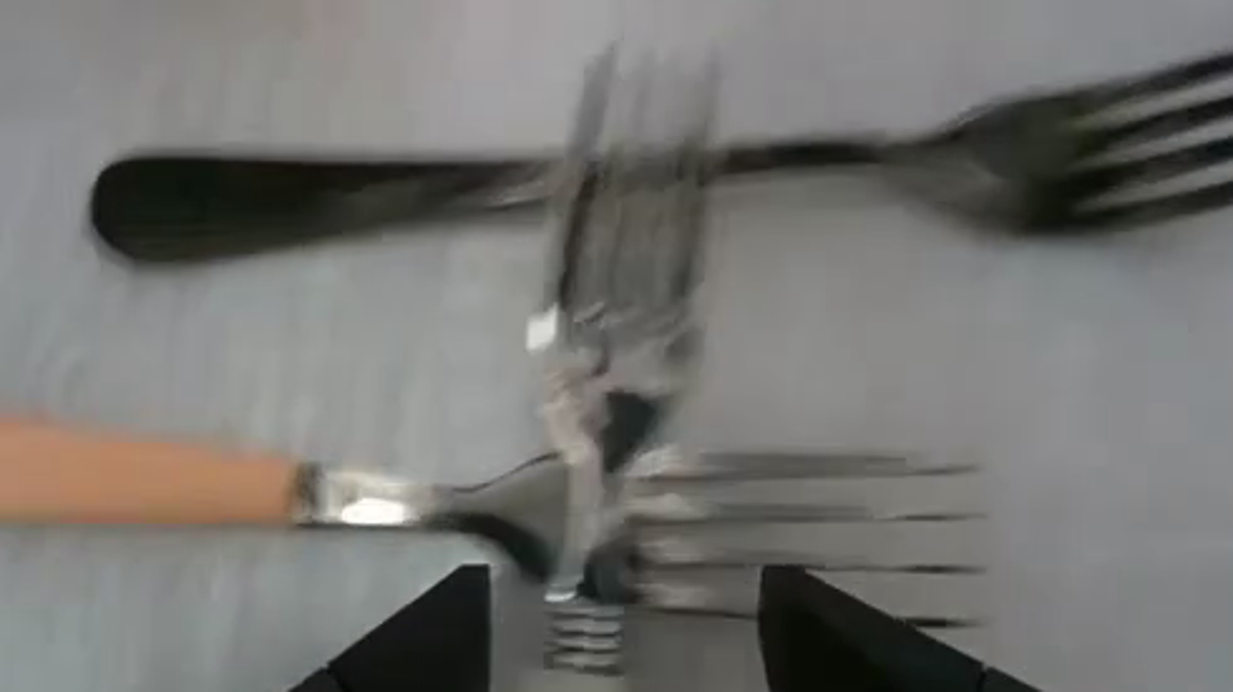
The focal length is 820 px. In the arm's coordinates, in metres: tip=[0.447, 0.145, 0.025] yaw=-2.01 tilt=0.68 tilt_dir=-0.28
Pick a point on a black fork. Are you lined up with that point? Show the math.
Black fork: at (491, 187)
Spot straight below the gripper: (629, 615)
Offset right in the image ≈ -0.020 m
Offset up in the image ≈ 0.069 m
Image right, in the arm's axes = (cos(yaw), sin(yaw)) = (cos(-2.01), sin(-2.01)) = (-0.425, -0.905)
Image up, in the arm's axes = (-sin(yaw), cos(yaw)) = (0.905, -0.425)
Move = offset right × image right + offset up × image up = -0.020 × (-0.425, -0.905) + 0.069 × (0.905, -0.425) = (0.071, -0.011) m
Target = tip + move = (0.447, 0.145) + (0.071, -0.011) = (0.518, 0.134) m
Length of the move = √(0.071² + (-0.011)²) = 0.072 m
Lined up (within 0.02 m)? 0.072 ≥ 0.02, so no
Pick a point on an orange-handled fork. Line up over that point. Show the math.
Orange-handled fork: at (16, 459)
Spot straight below the gripper: (629, 615)
Offset right in the image ≈ -0.096 m
Offset up in the image ≈ 0.024 m
Image right, in the arm's axes = (cos(yaw), sin(yaw)) = (cos(-2.01), sin(-2.01)) = (-0.425, -0.905)
Image up, in the arm's axes = (-sin(yaw), cos(yaw)) = (0.905, -0.425)
Move = offset right × image right + offset up × image up = -0.096 × (-0.425, -0.905) + 0.024 × (0.905, -0.425) = (0.063, 0.077) m
Target = tip + move = (0.447, 0.145) + (0.063, 0.077) = (0.510, 0.222) m
Length of the move = √(0.063² + 0.077²) = 0.099 m
Lined up before the move (within 0.02 m)? 0.099 ≥ 0.02, so no
